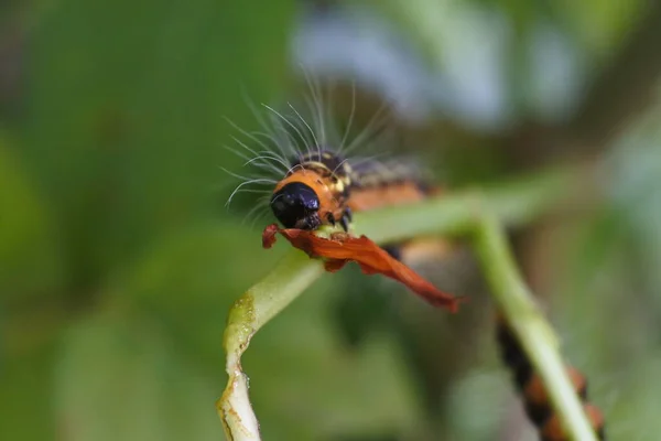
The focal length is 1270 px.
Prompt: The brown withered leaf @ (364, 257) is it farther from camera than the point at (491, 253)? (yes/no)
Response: No

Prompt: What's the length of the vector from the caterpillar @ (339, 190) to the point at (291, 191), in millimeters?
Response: Around 10 millimeters

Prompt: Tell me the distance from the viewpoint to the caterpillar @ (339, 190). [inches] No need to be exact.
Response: Around 4 inches

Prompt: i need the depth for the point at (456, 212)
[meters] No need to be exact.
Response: Around 0.12 meters

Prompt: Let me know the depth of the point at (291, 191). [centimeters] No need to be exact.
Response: Around 10 centimeters

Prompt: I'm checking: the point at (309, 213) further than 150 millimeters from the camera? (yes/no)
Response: No

